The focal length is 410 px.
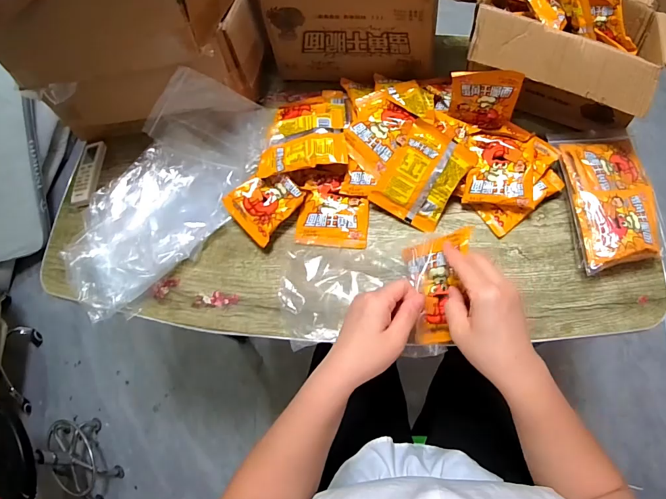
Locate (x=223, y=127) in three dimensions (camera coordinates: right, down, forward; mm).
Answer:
(-174, -180, 588)

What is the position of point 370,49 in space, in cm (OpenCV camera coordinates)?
(4.6, -29.2, 54.0)

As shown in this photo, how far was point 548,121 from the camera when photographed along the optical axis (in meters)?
0.52

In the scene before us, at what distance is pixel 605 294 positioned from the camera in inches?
16.82

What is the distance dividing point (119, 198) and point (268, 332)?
308mm

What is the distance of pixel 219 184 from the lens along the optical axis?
22.01 inches

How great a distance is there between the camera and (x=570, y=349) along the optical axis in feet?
3.33

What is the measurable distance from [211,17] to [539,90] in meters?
0.48

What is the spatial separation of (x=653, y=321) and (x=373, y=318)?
372 millimetres

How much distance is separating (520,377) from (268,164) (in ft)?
1.30

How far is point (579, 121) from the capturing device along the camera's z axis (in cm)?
49.1

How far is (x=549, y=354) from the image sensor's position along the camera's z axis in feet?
3.42

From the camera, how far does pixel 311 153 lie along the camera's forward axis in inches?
20.20

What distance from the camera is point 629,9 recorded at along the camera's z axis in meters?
0.40

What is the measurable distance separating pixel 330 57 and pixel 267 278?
0.34 m

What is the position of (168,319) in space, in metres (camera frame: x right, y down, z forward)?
(-0.234, 0.101, 0.531)

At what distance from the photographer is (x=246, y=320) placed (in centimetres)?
50.7
